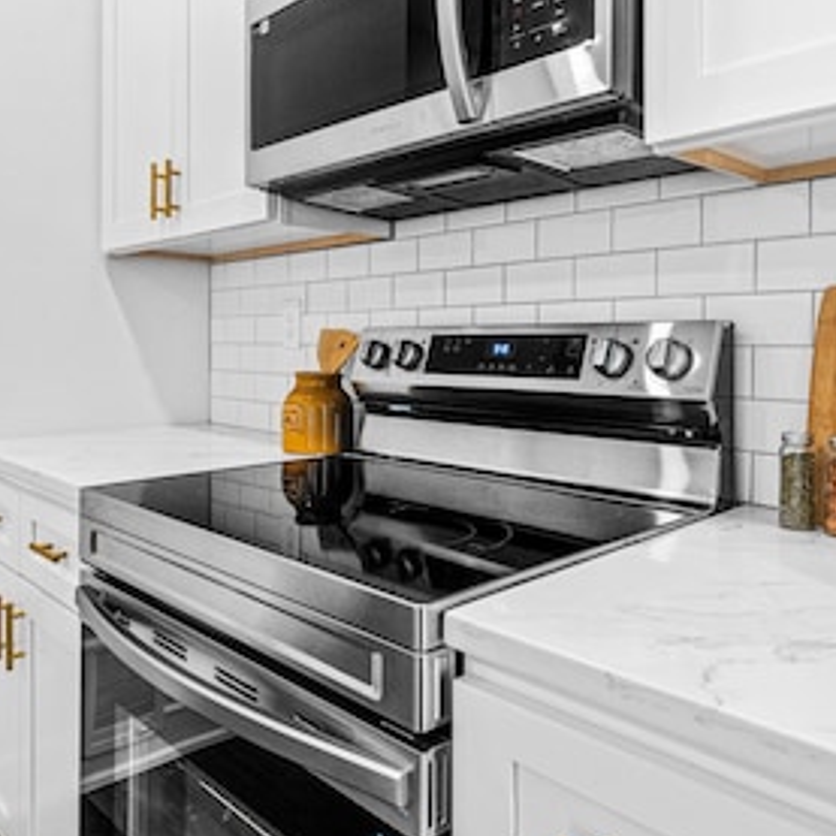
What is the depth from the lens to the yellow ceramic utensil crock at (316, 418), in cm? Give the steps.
Opposite edges: (315, 370), (315, 457)
True size parallel to the image plane ≈ 19.1 cm
Size in the image = 457 − 370 = 87 px
Focal length ≈ 850 px
Distance from the camera = focal length × true size ÷ size in the image = 850 × 19.1 ÷ 87 = 186.6 cm
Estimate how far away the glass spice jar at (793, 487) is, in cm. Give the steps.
Opposite edges: (797, 431), (797, 531)
True size parallel to the image plane ≈ 13.5 cm
Size in the image = 531 − 431 = 100 px
Distance from the camera = focal length × true size ÷ size in the image = 850 × 13.5 ÷ 100 = 114.8 cm
